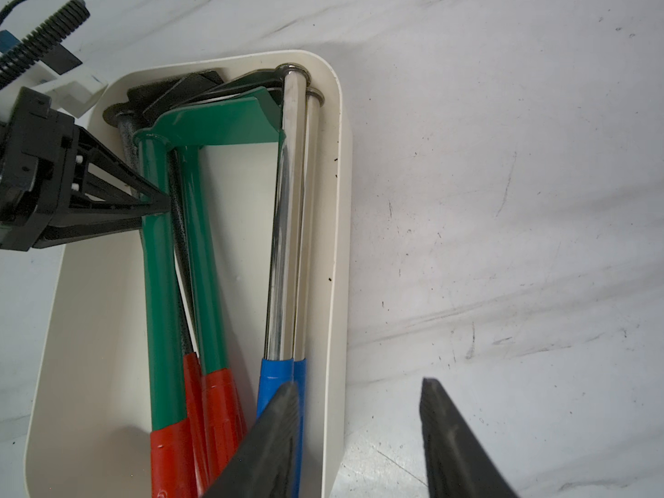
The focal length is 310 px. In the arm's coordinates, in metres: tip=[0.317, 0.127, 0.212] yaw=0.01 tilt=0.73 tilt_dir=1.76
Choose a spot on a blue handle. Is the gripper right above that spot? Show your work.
Blue handle: at (276, 371)
Where the gripper would land: (393, 340)
Gap right in the picture ≈ -0.086 m
Gap up in the picture ≈ -0.018 m
Picture right, in the arm's axes = (cos(yaw), sin(yaw)) = (cos(0.01), sin(0.01)) = (1.000, 0.010)
Picture up, in the arm's axes = (-sin(yaw), cos(yaw)) = (-0.010, 1.000)
Move = gap right × picture right + gap up × picture up = -0.086 × (1.000, 0.010) + (-0.018) × (-0.010, 1.000) = (-0.086, -0.019) m
Target = tip + move = (0.317, 0.127) + (-0.086, -0.019) = (0.231, 0.108) m
Distance to move = √((-0.086)² + (-0.019)²) = 0.088 m
Lined up (within 0.02 m)? 0.088 ≥ 0.02, so no
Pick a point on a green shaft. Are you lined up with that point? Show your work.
Green shaft: at (203, 272)
Where the gripper would land: (393, 340)
Gap right in the picture ≈ -0.173 m
Gap up in the picture ≈ 0.056 m
Picture right, in the arm's axes = (cos(yaw), sin(yaw)) = (cos(0.01), sin(0.01)) = (1.000, 0.010)
Picture up, in the arm's axes = (-sin(yaw), cos(yaw)) = (-0.010, 1.000)
Move = gap right × picture right + gap up × picture up = -0.173 × (1.000, 0.010) + 0.056 × (-0.010, 1.000) = (-0.174, 0.054) m
Target = tip + move = (0.317, 0.127) + (-0.174, 0.054) = (0.143, 0.181) m
Distance to move = √((-0.174)² + 0.054²) = 0.182 m
Lined up (within 0.02 m)? 0.182 ≥ 0.02, so no
